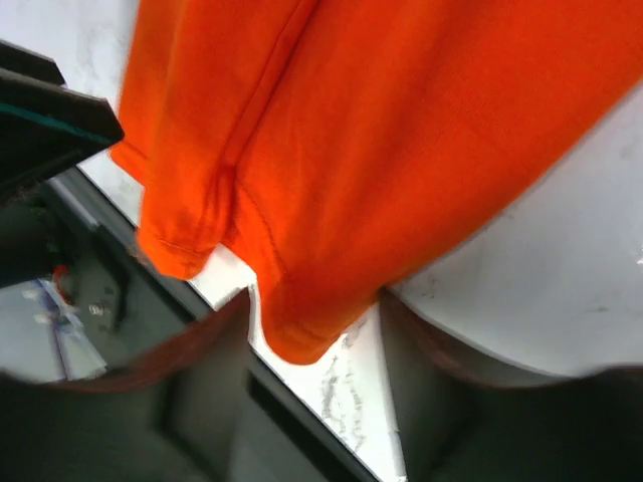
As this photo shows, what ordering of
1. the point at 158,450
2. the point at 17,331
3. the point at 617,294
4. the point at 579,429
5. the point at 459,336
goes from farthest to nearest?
1. the point at 17,331
2. the point at 459,336
3. the point at 617,294
4. the point at 158,450
5. the point at 579,429

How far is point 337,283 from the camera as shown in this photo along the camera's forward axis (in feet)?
0.469

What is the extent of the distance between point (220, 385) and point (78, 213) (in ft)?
0.833

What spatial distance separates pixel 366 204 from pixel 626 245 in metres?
0.074

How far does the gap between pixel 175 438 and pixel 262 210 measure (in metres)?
0.112

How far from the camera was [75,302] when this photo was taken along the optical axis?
0.306 m

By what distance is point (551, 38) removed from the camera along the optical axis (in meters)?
0.099

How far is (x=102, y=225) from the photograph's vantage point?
272 mm

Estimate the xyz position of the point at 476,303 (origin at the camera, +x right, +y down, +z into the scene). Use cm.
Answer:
(5.4, 2.1, 13.3)

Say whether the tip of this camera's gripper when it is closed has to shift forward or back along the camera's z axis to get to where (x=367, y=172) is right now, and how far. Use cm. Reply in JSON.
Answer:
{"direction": "back", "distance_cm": 1.9}

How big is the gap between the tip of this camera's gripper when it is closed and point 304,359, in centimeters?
2.7

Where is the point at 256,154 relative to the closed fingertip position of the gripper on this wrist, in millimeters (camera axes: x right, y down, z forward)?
(-24, -57, 14)

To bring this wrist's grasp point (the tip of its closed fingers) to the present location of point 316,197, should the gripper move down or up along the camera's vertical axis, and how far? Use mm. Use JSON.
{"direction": "up", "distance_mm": 37}

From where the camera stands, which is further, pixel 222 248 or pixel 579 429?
pixel 222 248

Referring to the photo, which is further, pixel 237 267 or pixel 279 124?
pixel 237 267

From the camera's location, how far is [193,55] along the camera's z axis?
0.461 ft

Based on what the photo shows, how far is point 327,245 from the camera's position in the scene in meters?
0.143

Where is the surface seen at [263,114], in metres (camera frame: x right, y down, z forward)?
(-0.022, -0.050, 0.156)

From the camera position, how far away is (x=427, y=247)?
13.0cm

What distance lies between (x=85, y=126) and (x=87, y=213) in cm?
19.1

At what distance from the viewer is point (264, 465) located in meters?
0.228

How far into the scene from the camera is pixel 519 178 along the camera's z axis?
0.113 meters

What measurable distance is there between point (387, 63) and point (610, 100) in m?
0.060

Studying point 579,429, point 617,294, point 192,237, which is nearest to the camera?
point 579,429

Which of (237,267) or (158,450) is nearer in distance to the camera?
(158,450)

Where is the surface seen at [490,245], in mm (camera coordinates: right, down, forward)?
(55, 1, 126)

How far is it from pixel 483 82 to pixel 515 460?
97 millimetres
